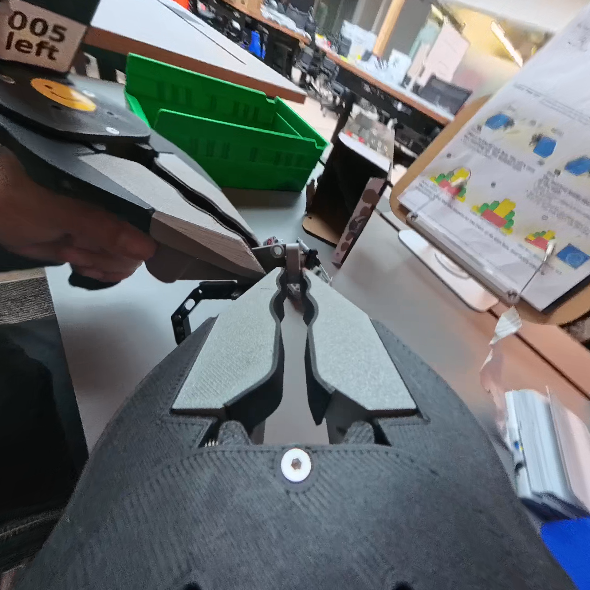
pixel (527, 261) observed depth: 0.38 metres
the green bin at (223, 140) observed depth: 0.36 metres
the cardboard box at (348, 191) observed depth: 0.43 metres
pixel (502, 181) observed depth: 0.39 metres
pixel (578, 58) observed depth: 0.36 metres
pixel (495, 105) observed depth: 0.40 metres
